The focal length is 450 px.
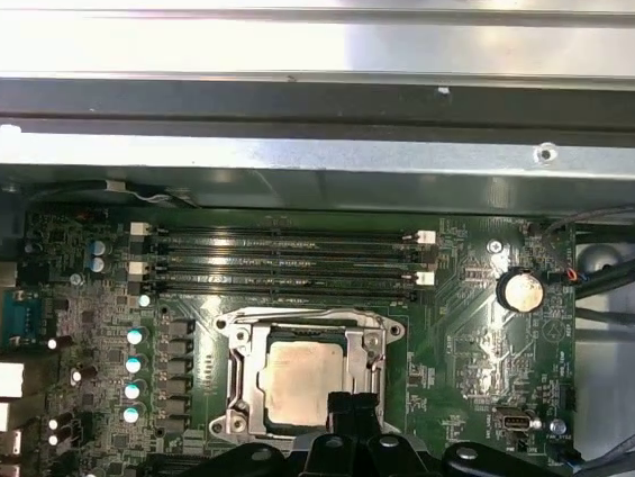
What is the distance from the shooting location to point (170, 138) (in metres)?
0.096

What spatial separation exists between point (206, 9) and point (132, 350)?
20.9cm

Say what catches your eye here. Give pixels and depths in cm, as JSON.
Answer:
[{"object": "green motherboard", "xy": [461, 339], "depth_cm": 23.7}, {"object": "cpu cover", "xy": [305, 326], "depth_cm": 23.4}]

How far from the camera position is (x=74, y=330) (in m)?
0.246

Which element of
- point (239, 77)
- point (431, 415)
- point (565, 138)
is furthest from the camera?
point (239, 77)

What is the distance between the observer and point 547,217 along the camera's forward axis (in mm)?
229

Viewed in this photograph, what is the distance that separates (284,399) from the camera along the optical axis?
23.2 cm

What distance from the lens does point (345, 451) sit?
10.9cm

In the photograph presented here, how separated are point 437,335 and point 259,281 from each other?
10.0 centimetres

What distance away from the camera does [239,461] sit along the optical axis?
4.14 inches

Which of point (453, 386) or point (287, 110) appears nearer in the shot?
point (287, 110)

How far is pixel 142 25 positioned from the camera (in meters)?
0.279

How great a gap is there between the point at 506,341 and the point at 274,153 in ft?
0.633

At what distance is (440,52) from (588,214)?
13.3cm

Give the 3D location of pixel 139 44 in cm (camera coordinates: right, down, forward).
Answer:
(-11.1, -12.1, 27.9)

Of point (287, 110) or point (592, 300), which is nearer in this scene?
point (287, 110)

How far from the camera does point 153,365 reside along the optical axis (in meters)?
0.242

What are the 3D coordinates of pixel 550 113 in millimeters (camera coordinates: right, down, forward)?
(49, -26, 92)
